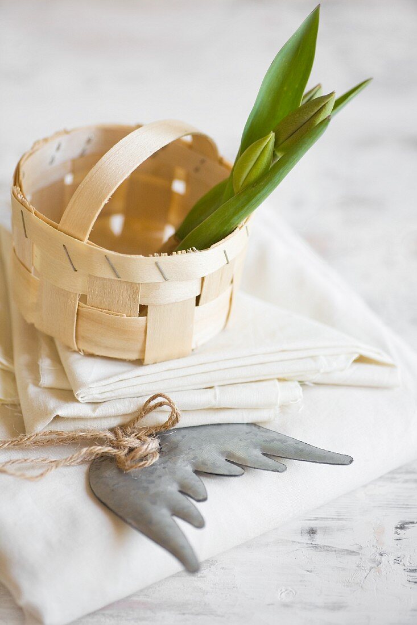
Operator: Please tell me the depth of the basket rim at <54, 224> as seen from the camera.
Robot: Approx. 46.3 cm.
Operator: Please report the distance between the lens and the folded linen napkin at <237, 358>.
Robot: Approx. 49.9 cm.
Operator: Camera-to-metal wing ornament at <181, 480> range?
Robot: Approx. 45.8 cm.
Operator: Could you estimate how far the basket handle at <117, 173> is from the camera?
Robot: Approx. 46.0 cm.
